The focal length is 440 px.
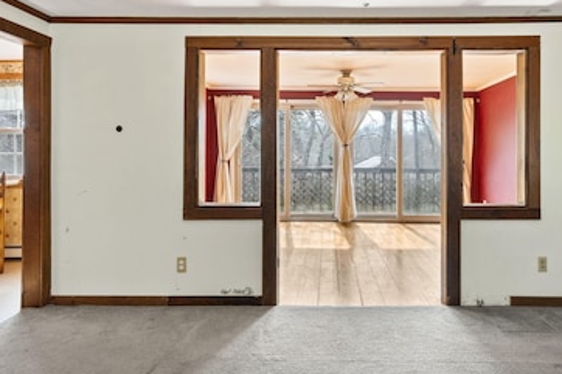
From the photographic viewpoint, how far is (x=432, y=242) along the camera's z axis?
18.6 feet

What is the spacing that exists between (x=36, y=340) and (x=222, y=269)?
1235 mm

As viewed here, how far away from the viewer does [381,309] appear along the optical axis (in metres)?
3.30

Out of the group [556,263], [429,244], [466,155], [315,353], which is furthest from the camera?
[466,155]

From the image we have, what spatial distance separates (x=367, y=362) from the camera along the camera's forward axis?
2508 mm

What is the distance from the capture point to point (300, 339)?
286 cm

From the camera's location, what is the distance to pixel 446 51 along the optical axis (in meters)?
3.24

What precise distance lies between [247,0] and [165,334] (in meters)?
2.31

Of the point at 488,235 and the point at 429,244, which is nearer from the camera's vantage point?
the point at 488,235

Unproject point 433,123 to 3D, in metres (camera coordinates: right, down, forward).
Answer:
(2.66, -1.10, 7.18)

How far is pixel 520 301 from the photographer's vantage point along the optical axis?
3.25 metres

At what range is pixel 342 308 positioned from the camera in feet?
11.0

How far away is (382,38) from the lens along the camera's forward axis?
327 centimetres

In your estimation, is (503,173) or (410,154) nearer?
(503,173)

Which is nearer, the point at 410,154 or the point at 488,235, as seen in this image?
the point at 488,235

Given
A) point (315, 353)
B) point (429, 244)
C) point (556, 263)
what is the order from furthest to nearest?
point (429, 244)
point (556, 263)
point (315, 353)

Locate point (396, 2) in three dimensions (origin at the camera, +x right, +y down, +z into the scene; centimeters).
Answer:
(81, -129, 286)

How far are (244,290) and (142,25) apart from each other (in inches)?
87.7

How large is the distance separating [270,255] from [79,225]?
1.51 m

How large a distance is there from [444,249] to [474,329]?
68 cm

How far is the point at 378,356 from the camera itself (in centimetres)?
257

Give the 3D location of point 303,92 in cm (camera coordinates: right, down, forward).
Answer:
(42, -164, 739)

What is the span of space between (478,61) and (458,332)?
358cm
